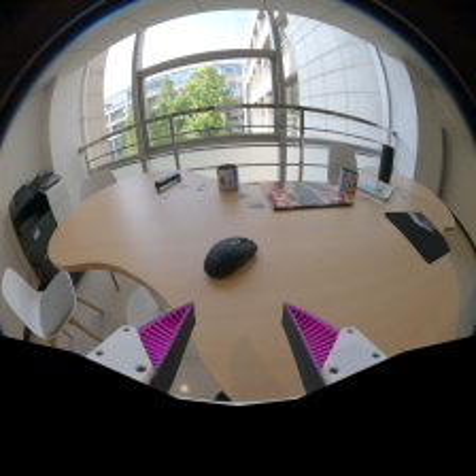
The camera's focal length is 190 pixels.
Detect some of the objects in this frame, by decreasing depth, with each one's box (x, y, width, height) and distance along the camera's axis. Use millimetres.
white chair: [327, 144, 30, 41]; 1323 mm
white chair: [81, 170, 38, 121]; 1178 mm
white chair: [125, 285, 45, 42]; 1085 mm
black stapler: [155, 172, 26, 21]; 716 mm
printed mug: [217, 164, 21, 27]; 576 mm
printed mug: [338, 168, 21, 25]; 553 mm
black computer mouse: [204, 238, 53, 40]; 314 mm

